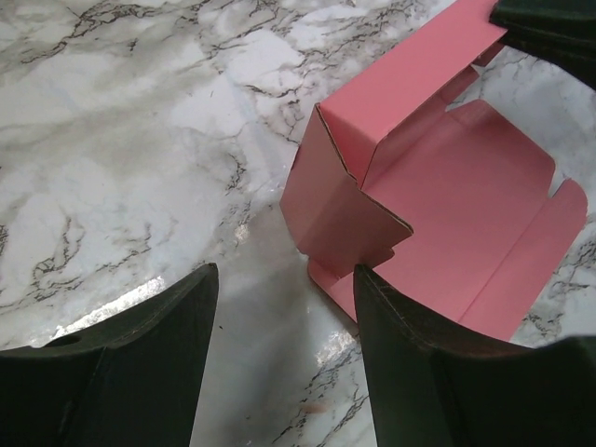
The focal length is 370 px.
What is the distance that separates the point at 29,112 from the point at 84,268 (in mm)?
75

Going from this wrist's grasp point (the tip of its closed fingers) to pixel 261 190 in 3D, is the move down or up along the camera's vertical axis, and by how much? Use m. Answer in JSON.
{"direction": "up", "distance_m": 0.037}

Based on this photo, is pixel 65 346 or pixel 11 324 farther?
pixel 11 324

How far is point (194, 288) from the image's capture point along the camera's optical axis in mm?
114

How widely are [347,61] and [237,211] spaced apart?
113 mm

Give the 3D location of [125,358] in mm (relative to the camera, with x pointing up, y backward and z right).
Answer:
(-25, -70, -34)

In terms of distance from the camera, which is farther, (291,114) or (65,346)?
(291,114)

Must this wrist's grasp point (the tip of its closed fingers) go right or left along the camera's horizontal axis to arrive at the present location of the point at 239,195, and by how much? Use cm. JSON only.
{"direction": "left", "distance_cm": 2.3}

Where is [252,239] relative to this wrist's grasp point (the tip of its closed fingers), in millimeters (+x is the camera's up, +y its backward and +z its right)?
(13, -25, -16)

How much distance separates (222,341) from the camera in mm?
161

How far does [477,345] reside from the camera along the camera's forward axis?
69mm

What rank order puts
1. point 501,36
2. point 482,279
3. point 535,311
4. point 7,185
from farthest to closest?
1. point 535,311
2. point 482,279
3. point 7,185
4. point 501,36

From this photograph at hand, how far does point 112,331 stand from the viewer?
0.080 m

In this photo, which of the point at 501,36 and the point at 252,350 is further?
the point at 252,350

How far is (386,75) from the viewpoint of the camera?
0.115 metres

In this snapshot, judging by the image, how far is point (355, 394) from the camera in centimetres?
17.1

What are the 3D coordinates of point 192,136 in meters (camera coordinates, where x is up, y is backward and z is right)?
(0.045, -0.177, -0.053)

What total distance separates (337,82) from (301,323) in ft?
0.442

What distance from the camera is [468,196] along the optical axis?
0.206 metres

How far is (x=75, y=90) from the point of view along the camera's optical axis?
16.7 cm

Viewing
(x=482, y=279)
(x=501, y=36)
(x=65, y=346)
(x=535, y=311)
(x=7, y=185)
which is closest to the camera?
(x=65, y=346)

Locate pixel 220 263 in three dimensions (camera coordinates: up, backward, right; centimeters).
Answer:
(-1.6, -16.8, -3.7)

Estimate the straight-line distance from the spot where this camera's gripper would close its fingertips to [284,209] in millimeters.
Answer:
39

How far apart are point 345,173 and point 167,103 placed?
112 millimetres

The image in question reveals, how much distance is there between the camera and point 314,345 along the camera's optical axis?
6.73 inches

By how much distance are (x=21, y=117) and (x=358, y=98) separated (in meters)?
0.148

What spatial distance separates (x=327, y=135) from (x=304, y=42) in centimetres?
12.5
